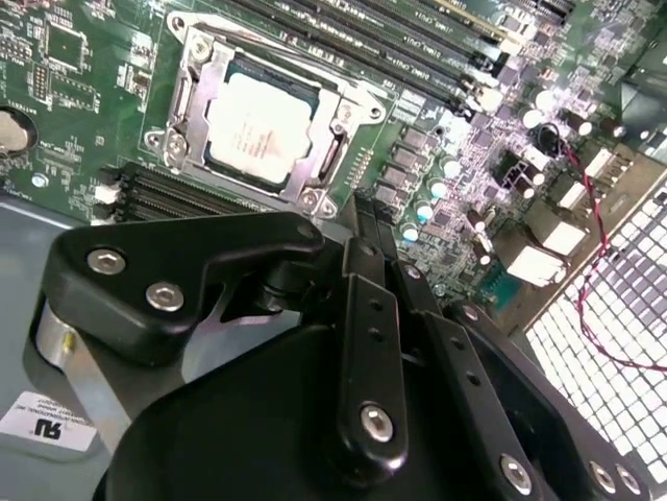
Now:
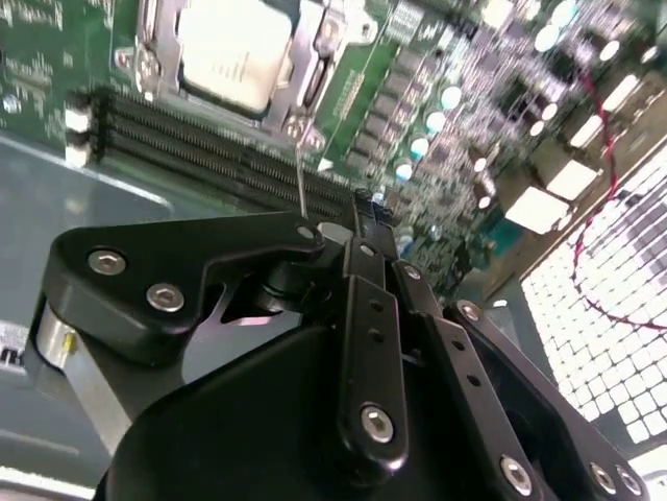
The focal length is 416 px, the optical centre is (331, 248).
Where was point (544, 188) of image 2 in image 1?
[540, 244]
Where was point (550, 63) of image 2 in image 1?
[535, 138]
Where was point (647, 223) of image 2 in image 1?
[637, 276]
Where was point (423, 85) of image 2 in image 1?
[426, 158]
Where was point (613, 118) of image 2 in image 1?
[593, 183]
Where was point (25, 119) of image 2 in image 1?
[50, 193]
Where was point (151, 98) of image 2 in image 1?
[176, 173]
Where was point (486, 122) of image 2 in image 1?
[482, 189]
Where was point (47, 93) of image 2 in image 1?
[75, 170]
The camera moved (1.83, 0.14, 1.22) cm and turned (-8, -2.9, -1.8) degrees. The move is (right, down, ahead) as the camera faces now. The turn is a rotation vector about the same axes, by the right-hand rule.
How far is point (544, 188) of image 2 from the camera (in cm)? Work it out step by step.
Same point in image 1: (540, 244)
Lens distortion: small
Corrected for the turn = (540, 244) rotated by (8, 2.9, 1.8) degrees = (570, 192)
Shift in x = 570 − 544 = 26 px
Pixels from centre = 570 − 331 = 239 px
Depth = (focal length × move right − pixels from centre × move ahead) / shift = (416 × 1.83 − 239 × 1.22) / 26 = (761.28 − 291.58) / 26 = 469.7 / 26 = 18.1 cm
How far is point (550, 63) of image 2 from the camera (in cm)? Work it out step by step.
Same point in image 1: (535, 138)
Lens distortion: small
Corrected for the turn = (535, 138) rotated by (8, 2.9, 1.8) degrees = (577, 76)
Shift in x = 577 − 550 = 27 px
Pixels from centre = 577 − 331 = 246 px
Depth = (focal length × move right − pixels from centre × move ahead) / shift = (416 × 1.83 − 246 × 1.22) / 27 = (761.28 − 300.12) / 27 = 461.16 / 27 = 17.1 cm
